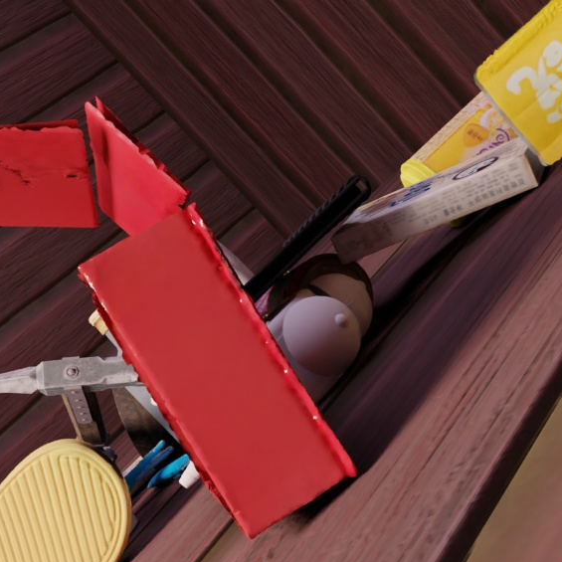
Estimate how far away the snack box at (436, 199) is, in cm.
65.8
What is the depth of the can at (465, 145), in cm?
73.2
